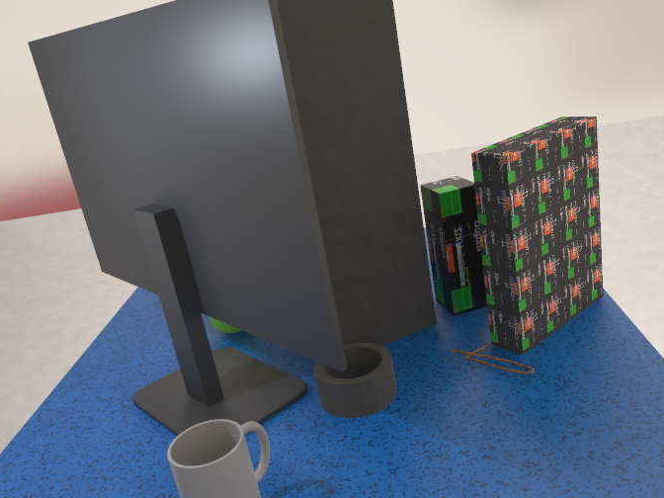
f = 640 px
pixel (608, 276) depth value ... 2622 millimetres
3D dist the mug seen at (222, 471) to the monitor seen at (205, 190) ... 294 millimetres
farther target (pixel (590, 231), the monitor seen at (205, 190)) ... pixel (590, 231)
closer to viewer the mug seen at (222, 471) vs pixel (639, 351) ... the mug seen at (222, 471)
